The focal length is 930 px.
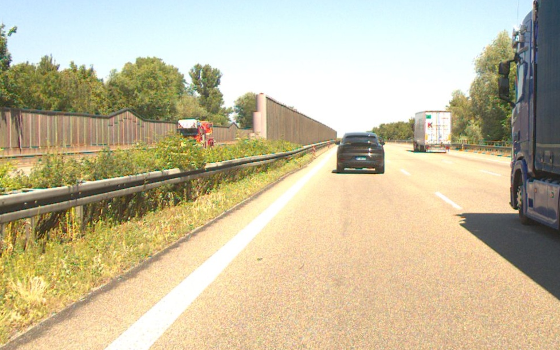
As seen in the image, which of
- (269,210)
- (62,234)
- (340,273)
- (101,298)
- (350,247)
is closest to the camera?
(101,298)

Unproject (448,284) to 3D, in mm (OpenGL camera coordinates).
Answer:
(1757, -1089, -9598)

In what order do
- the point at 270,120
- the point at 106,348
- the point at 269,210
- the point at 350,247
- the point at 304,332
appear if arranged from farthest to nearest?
the point at 270,120, the point at 269,210, the point at 350,247, the point at 304,332, the point at 106,348

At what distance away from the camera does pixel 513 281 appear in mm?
9859

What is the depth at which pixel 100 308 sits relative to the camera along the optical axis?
27.4ft

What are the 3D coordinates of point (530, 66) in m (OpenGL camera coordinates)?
(4.41, 1.83, -15.94)

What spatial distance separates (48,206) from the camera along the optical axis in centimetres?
1174

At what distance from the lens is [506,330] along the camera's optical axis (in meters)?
7.31

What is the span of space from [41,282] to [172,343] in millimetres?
2877

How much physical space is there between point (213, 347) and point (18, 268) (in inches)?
131

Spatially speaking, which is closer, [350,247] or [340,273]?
[340,273]

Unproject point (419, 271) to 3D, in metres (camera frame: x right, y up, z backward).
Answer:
(1.59, -1.05, -10.48)

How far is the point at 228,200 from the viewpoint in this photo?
20585 millimetres

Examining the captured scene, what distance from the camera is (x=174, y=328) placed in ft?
24.4

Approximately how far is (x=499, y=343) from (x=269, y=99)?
146 feet

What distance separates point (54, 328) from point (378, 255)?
541 cm

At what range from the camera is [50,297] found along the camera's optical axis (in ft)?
28.7

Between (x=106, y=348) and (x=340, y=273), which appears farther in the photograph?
(x=340, y=273)

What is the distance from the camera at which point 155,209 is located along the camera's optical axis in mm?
17927

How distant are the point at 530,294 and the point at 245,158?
19.9m

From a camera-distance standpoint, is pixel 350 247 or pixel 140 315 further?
pixel 350 247

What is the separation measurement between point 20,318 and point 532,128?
10185mm

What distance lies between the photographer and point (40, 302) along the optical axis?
8401 mm
